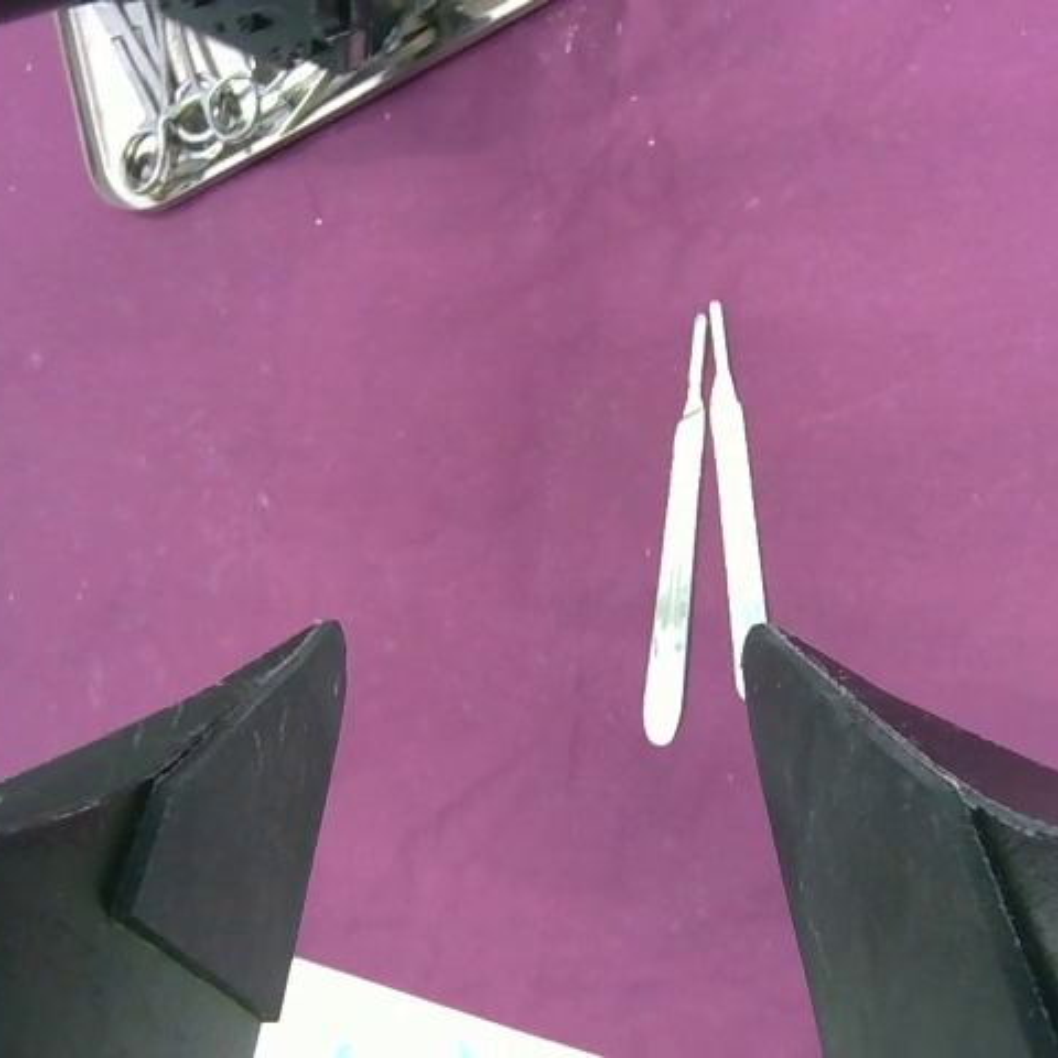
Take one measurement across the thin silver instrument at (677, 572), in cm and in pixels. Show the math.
Actual span: about 13.5 cm
Edge pixels: (658, 744), (707, 319)
Span in pixels = sqrt((707 - 658)^2 + (744 - 319)^2) = 428 px
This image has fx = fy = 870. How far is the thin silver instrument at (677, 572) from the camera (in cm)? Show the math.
Distance from the camera = focal length * actual span / span in pixels = 870 * 13.5 / 428 = 27.4 cm
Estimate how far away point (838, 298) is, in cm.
25.9
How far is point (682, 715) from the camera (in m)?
0.274
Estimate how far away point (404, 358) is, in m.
0.312
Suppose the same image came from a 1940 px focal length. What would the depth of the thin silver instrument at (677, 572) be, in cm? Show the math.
Distance from the camera = focal length * actual span / span in pixels = 1940 * 13.5 / 428 = 61.2 cm
